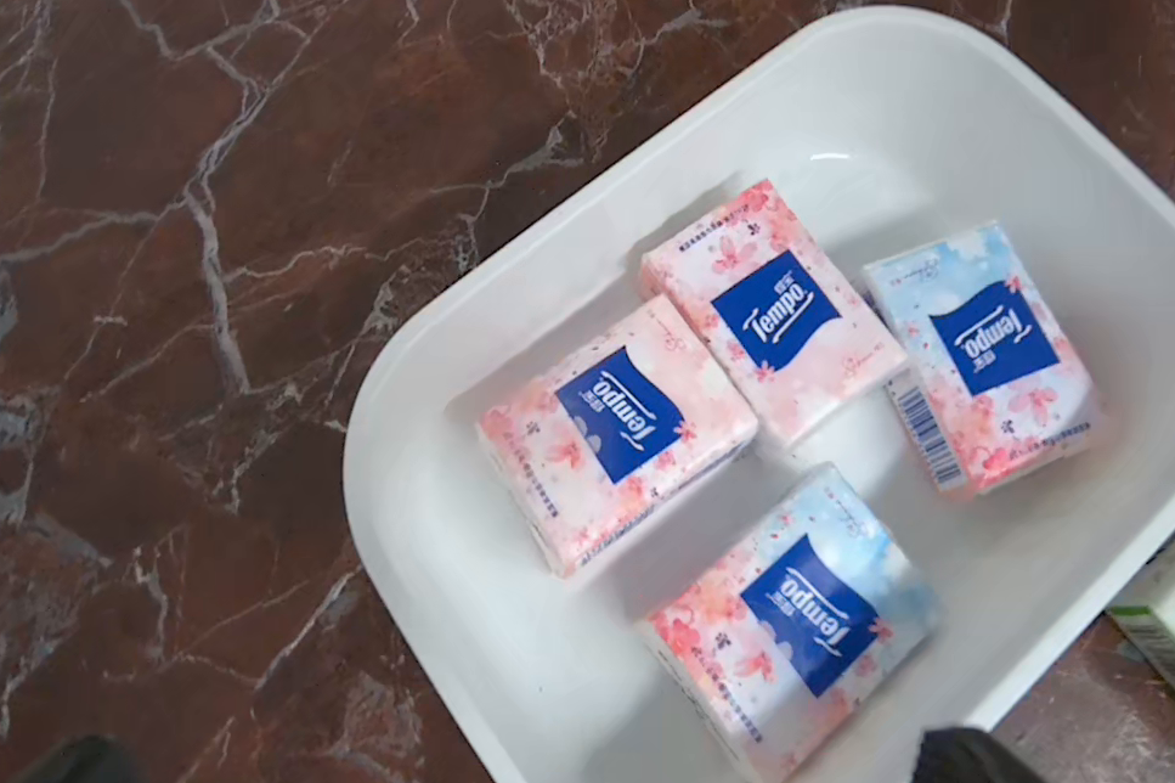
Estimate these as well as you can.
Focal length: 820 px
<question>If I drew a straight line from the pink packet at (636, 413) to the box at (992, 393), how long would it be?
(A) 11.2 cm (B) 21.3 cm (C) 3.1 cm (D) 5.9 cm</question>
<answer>(A) 11.2 cm</answer>
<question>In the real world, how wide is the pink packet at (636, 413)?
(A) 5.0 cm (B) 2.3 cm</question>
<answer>(A) 5.0 cm</answer>
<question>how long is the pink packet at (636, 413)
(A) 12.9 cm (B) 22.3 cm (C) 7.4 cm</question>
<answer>(C) 7.4 cm</answer>
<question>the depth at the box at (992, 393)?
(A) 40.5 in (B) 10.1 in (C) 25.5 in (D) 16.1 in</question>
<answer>(B) 10.1 in</answer>
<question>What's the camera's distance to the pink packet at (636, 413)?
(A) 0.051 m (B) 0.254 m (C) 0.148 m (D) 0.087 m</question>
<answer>(B) 0.254 m</answer>
